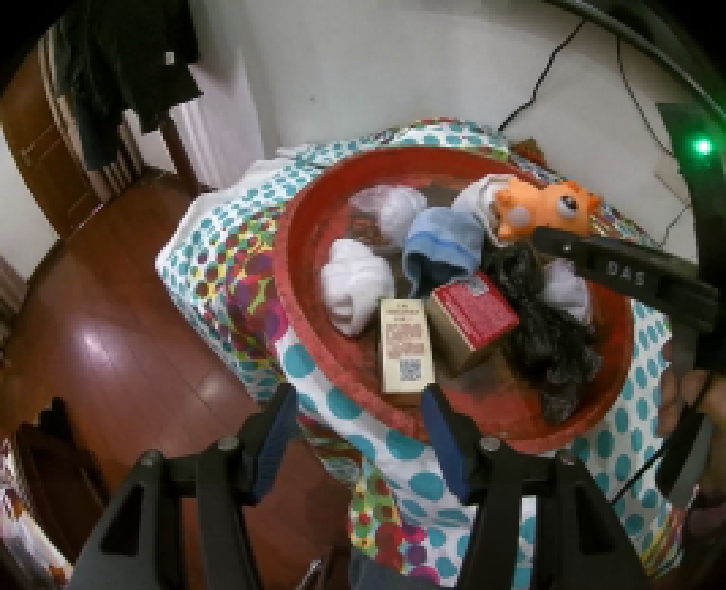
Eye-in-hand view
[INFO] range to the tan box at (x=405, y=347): 157 millimeters.
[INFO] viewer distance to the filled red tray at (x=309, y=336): 151 millimeters.
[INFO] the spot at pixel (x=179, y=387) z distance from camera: 766 millimeters.
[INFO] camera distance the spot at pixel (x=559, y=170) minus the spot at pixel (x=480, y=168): 65 millimeters.
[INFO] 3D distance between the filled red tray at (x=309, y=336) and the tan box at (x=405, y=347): 55 millimeters.
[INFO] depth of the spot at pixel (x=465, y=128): 347 millimeters.
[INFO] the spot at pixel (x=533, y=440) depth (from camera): 118 millimeters.
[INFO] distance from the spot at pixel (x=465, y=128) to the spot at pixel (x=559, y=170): 195 millimeters.
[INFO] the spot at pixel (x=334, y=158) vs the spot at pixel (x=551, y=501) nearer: The spot at pixel (x=551, y=501).
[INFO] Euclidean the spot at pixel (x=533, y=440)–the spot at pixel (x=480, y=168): 306 millimeters.
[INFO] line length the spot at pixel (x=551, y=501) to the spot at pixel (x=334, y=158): 632 millimeters.
